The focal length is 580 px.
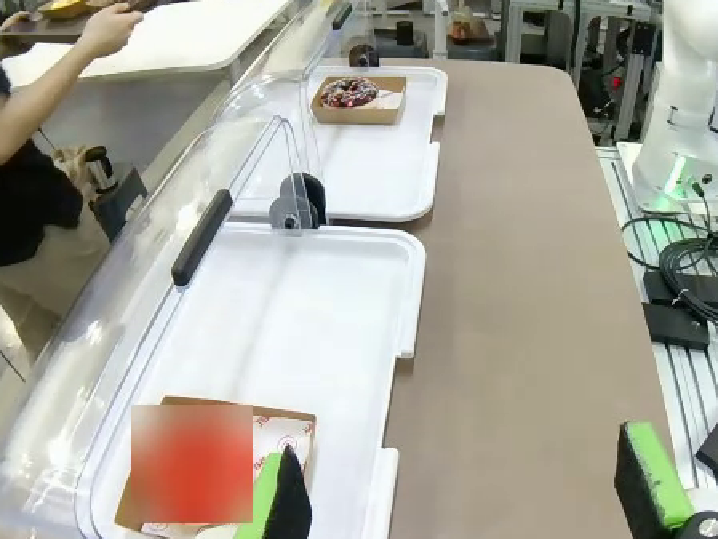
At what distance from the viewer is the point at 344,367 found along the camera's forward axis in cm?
54.1

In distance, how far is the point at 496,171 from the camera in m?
0.783

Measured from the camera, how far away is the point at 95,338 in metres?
0.366

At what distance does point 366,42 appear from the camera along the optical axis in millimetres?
1014

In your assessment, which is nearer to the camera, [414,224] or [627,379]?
[627,379]

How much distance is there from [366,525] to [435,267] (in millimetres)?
316

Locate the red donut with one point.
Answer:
(194, 464)

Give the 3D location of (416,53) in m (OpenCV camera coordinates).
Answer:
(0.249, -0.982, 2.509)

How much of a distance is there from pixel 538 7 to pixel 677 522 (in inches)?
94.12

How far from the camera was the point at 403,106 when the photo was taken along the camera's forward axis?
92.6 cm

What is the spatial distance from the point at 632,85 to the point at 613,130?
0.263 meters

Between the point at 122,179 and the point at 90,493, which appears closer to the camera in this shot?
the point at 90,493

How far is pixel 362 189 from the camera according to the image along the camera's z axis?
0.754 meters

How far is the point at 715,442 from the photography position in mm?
585

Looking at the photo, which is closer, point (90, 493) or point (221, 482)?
point (90, 493)

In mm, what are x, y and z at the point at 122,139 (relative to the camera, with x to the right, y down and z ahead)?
(-1176, -637, 2670)

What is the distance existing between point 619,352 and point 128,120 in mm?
2847

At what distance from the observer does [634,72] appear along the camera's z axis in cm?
225.7
